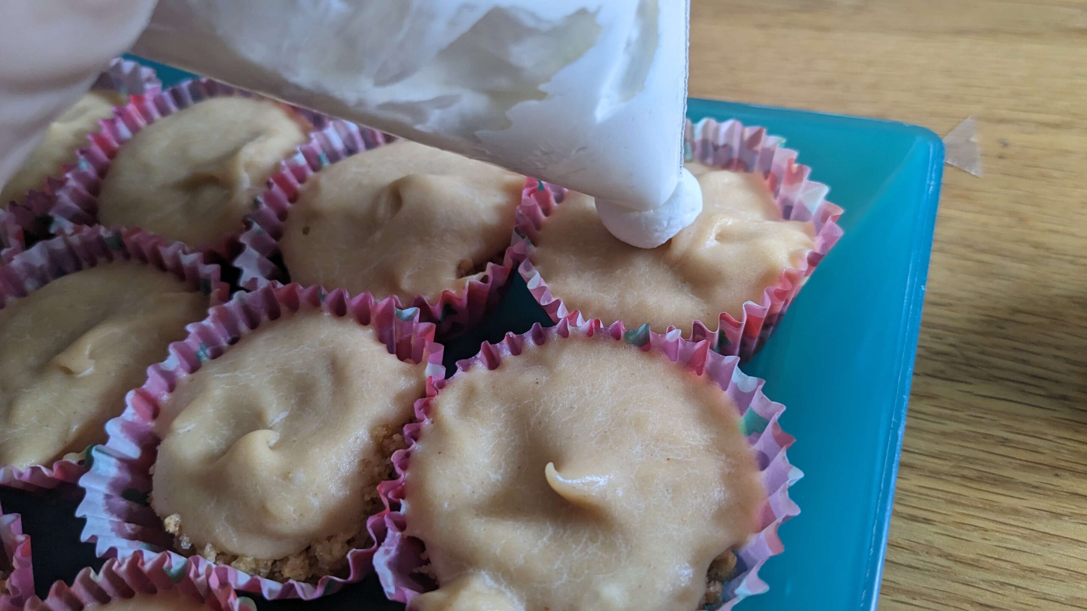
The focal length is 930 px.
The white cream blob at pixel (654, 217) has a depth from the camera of 18 cm.
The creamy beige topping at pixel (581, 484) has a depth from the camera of 15 cm.
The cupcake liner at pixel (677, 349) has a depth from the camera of 17 cm.
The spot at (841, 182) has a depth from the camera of 22 cm.
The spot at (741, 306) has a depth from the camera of 18 cm.
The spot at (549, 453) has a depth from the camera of 16 cm.
